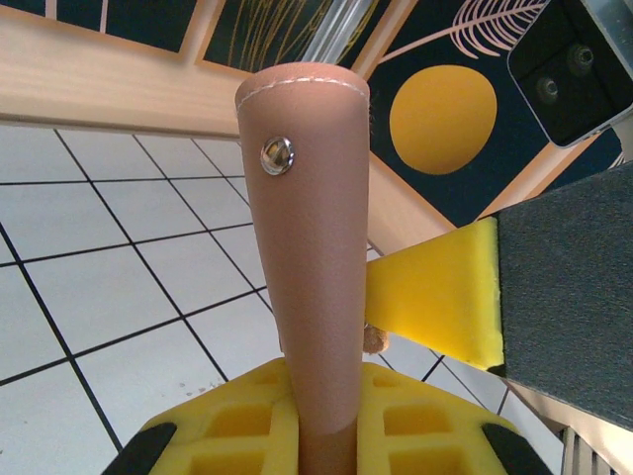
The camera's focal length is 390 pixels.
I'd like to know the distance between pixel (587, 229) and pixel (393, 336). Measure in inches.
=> 18.5 in.
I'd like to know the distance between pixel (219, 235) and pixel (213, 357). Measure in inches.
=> 7.0 in.
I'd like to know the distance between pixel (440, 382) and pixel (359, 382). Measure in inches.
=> 19.5 in.
